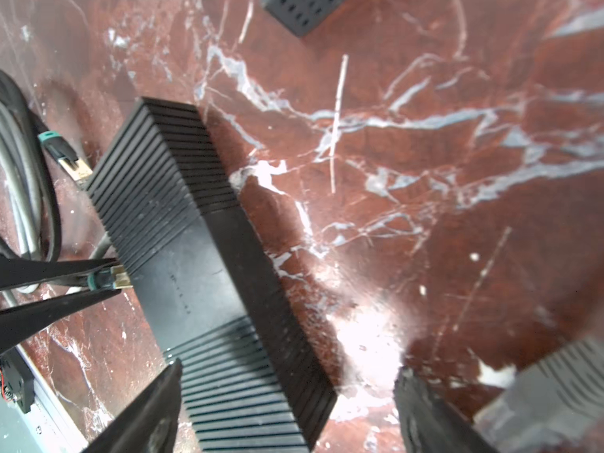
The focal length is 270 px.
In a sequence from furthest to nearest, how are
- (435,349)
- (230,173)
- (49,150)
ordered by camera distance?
1. (49,150)
2. (230,173)
3. (435,349)

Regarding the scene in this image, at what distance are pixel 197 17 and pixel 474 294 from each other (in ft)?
0.49

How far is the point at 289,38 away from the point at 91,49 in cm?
13.4

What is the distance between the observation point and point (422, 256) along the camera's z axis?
3.65 inches

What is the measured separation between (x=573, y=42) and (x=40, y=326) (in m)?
0.22

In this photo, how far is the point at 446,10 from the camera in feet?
0.26

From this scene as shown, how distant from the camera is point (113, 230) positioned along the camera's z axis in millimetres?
125

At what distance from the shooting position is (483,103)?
78mm

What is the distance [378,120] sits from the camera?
0.09 meters

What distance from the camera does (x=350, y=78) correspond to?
0.09 meters

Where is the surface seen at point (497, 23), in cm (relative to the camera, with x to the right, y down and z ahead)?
(5.1, -5.0, 7.4)

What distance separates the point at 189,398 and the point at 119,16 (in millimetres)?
184

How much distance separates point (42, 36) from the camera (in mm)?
171

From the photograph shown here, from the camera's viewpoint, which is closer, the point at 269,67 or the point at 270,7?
the point at 270,7

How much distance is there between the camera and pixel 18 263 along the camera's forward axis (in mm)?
119

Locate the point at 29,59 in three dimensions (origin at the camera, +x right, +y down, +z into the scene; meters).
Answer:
(-0.201, -0.116, 0.184)

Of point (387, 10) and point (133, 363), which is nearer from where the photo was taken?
point (387, 10)

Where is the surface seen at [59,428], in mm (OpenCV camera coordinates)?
(-291, 226, 301)

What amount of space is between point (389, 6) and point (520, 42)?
0.04 metres

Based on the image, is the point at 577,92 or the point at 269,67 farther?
the point at 269,67

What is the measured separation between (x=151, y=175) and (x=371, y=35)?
3.70 inches

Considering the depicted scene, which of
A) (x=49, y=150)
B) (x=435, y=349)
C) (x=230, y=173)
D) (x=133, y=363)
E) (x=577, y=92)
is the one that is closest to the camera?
(x=577, y=92)

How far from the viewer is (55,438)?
309 mm
